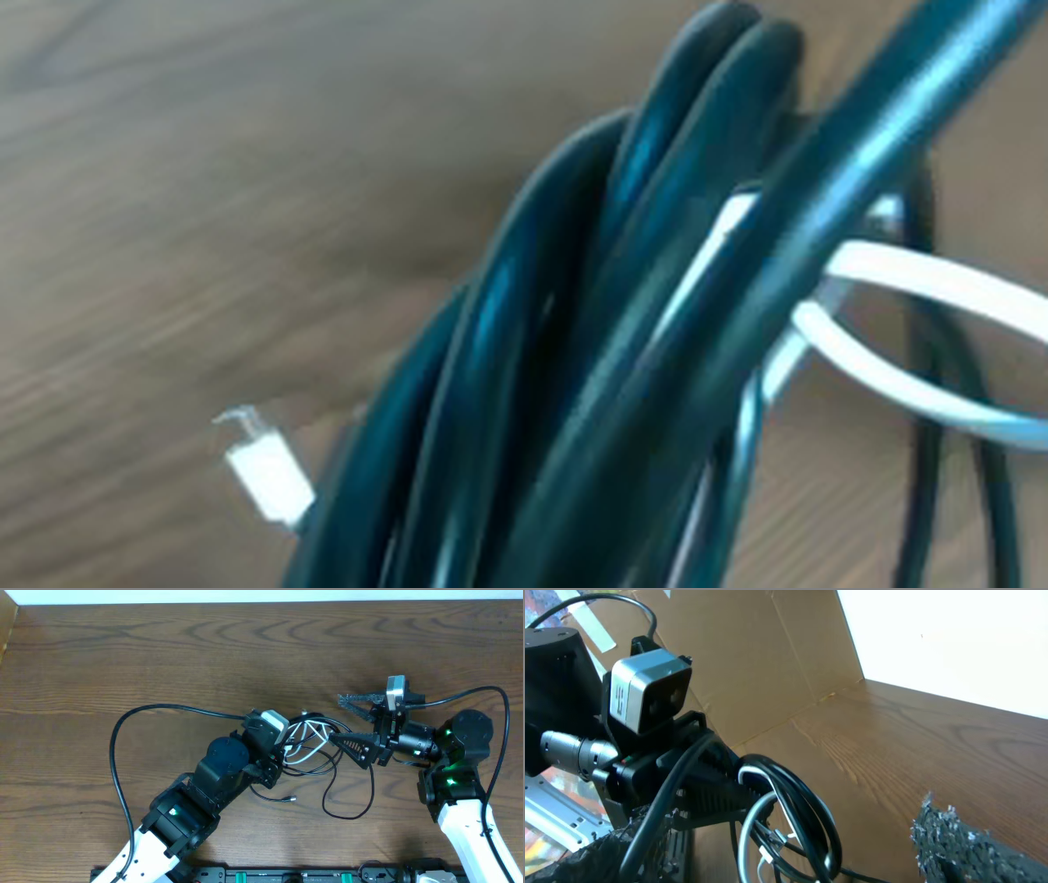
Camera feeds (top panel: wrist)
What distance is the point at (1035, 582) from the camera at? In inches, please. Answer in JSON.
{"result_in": 17.0}
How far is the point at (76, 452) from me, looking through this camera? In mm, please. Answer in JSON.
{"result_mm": 389}
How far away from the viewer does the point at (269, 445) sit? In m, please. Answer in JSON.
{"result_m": 0.406}
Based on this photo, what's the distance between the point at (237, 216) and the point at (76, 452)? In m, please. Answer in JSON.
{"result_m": 0.131}
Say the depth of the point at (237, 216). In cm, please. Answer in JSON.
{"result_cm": 47.8}
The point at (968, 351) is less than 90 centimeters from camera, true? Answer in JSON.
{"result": true}
